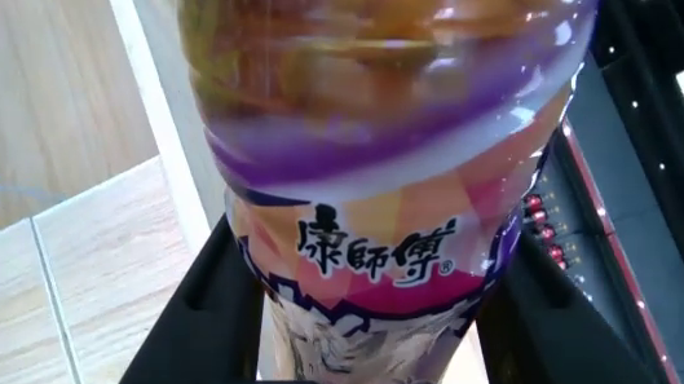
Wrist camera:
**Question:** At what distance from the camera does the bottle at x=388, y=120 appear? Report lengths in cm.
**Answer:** 5.7

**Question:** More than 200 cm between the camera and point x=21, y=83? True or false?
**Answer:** False.

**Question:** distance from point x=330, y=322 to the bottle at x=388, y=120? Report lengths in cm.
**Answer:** 4.2

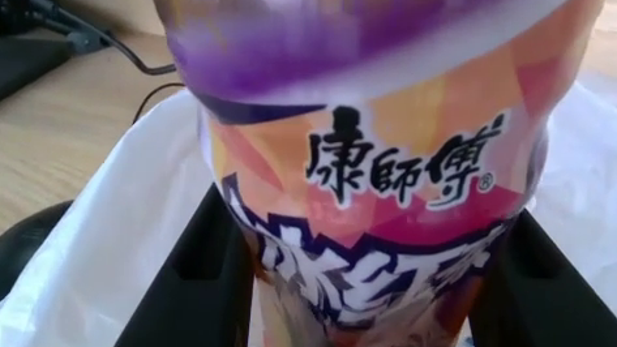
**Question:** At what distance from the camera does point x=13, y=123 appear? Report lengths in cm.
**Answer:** 34.8

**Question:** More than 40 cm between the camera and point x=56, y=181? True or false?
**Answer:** False.

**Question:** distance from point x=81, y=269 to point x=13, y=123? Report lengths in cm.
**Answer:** 29.7

